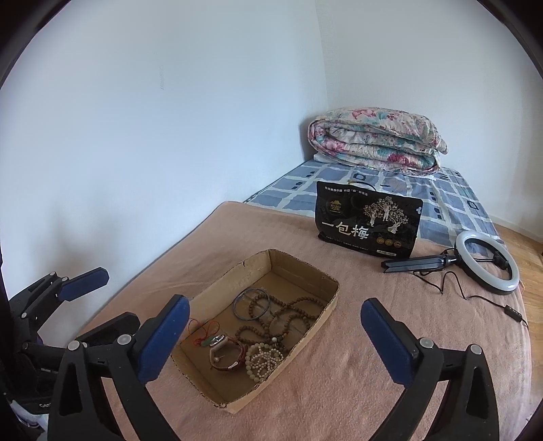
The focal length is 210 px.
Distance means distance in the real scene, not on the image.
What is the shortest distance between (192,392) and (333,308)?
26.4cm

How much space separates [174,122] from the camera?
17.78 inches

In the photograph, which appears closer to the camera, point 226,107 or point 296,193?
point 226,107

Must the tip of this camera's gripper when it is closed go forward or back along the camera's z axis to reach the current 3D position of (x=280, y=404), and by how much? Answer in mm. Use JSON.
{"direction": "forward", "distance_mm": 87}

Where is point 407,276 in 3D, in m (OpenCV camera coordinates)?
(0.282, 0.087, 0.369)

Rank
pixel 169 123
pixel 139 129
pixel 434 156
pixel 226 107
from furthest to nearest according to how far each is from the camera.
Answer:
pixel 434 156 > pixel 226 107 > pixel 169 123 > pixel 139 129

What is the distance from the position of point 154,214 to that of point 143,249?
9.6 centimetres

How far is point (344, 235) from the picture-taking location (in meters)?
0.45

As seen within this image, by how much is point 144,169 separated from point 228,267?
1.051 ft

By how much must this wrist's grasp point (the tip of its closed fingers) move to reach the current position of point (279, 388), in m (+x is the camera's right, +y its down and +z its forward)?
(0.008, 0.177, 0.107)

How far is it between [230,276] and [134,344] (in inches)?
11.90

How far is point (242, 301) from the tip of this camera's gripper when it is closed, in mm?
264

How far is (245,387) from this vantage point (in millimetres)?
236

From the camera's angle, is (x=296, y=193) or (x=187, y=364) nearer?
(x=187, y=364)

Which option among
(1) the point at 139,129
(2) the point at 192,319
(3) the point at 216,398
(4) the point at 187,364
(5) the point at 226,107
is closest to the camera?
(3) the point at 216,398

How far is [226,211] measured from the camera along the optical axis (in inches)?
25.67

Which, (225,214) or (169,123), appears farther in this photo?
(225,214)

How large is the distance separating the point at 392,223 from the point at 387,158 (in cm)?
69.8

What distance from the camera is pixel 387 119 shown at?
769mm

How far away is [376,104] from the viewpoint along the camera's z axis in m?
1.09

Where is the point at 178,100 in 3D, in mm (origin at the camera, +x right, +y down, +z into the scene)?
(-255, -364, 432)

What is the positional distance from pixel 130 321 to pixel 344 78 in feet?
5.32

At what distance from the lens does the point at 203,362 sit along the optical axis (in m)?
0.27

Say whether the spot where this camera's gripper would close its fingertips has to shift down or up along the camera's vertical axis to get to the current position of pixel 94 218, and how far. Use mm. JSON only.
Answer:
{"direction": "up", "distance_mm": 76}

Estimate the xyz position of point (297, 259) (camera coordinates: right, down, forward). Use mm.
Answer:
(43, 42, 365)

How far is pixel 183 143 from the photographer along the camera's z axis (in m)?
0.50

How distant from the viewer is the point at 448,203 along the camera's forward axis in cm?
61.4
